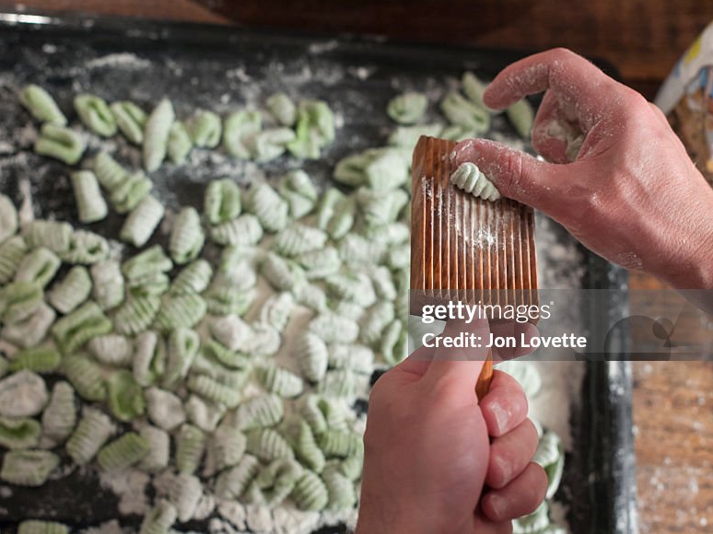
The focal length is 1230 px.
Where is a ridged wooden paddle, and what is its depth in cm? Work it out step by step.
Pixel: (468, 238)
Endpoints: (417, 145), (488, 389)
Apparent size = √((488 - 417)² + (389 - 145)²) = 254 px
Actual size ≈ 12.8 cm
Depth = focal length · actual size / apparent size = 1230 · 12.8 / 254 = 62.0 cm
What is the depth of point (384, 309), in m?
0.80
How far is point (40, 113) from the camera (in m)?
0.82
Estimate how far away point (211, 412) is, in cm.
77.0
